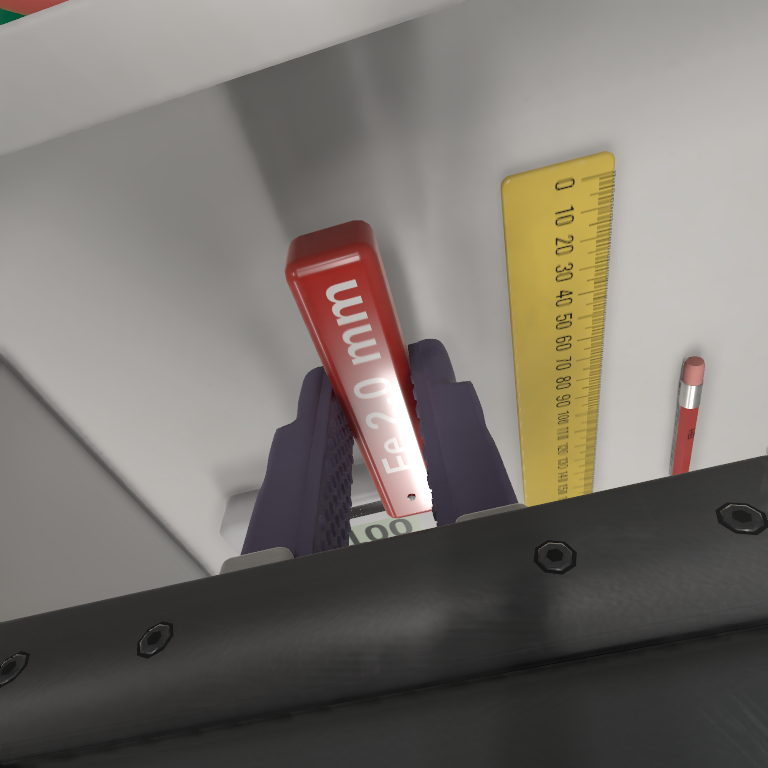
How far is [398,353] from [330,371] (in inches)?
0.72

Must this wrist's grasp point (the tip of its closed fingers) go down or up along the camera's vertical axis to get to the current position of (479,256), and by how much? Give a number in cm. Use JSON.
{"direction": "up", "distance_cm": 4.2}

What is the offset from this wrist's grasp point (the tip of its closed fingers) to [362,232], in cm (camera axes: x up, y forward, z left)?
(3.4, -4.0, 0.4)

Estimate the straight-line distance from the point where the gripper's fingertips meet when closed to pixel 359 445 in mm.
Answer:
21

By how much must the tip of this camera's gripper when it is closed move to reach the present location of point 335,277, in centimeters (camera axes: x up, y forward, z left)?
(2.3, -4.3, 1.0)

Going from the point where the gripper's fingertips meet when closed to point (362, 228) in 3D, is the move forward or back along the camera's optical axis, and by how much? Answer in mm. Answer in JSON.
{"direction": "back", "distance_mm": 38}

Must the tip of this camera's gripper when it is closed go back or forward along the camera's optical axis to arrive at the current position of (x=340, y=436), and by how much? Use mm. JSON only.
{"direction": "back", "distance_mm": 26}

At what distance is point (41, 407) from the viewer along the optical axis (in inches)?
7.37

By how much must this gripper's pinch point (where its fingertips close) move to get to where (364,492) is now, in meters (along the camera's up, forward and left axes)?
(-0.047, 0.056, 0.007)

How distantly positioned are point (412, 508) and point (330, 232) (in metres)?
0.094

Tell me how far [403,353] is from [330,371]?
0.064ft

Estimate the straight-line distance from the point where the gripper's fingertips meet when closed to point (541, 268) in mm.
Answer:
67

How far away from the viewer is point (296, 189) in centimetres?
14.6

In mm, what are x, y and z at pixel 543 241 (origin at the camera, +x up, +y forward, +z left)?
(46, 159, -52)

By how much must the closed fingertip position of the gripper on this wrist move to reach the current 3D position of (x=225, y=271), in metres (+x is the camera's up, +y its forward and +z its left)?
(0.036, 0.008, 0.051)

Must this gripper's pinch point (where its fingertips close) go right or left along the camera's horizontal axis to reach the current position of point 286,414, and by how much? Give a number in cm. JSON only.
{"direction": "left", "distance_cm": 3.9}

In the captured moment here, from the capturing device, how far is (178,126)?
0.438 ft

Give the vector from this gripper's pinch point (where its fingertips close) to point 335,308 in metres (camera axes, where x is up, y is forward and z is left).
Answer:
(0.017, -0.038, 0.010)

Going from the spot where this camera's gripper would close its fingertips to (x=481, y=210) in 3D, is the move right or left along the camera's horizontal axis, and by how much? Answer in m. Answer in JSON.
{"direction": "right", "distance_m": 0.032}

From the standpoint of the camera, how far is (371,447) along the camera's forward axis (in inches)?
5.71
